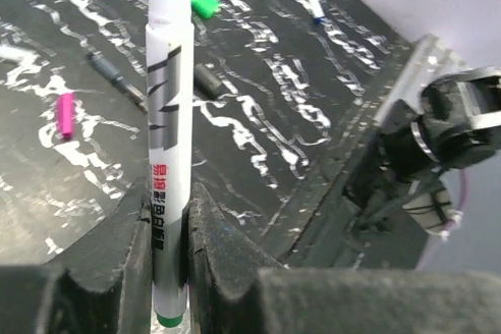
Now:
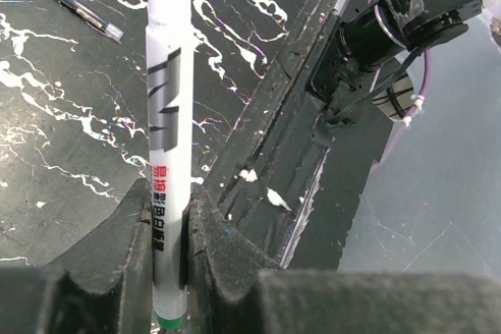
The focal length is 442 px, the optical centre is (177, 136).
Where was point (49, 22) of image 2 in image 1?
[116, 112]
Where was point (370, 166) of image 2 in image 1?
hidden
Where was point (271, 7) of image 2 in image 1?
[314, 114]
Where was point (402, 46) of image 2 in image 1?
[439, 162]
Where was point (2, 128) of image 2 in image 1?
[64, 200]
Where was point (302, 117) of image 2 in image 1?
[338, 219]
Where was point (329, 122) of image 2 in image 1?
[363, 227]
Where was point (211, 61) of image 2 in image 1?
[254, 159]
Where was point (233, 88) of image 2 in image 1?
[273, 185]
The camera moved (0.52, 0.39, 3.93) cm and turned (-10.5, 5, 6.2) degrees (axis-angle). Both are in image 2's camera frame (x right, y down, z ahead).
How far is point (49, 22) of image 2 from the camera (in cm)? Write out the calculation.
Same point in image 1: (116, 112)
Lens distortion: small
Without the rotation = (116, 112) rotated by (10.5, -5, -6.2) degrees = (67, 37)
Disparity in x = 67 − 49 = 18 px
Pixels from centre = 67 − 177 = -110 px
Depth = (focal length × move right − pixels from centre × move ahead) / disparity = (442 × 0.52 − (-110) × 3.93) / 18 = (229.84 − (-432.3)) / 18 = 662.14 / 18 = 36.8 cm
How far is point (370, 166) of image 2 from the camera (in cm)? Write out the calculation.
Same point in image 1: hidden, so can't triangulate
Depth ≈ 46.9 cm
